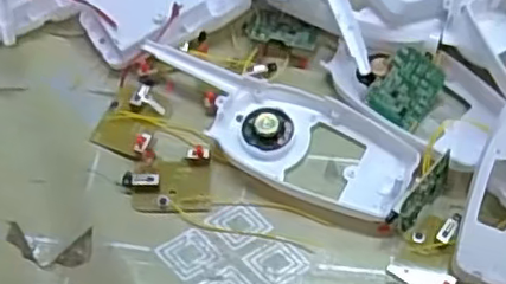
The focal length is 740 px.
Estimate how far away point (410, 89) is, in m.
0.417
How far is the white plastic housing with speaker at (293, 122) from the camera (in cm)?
41.0
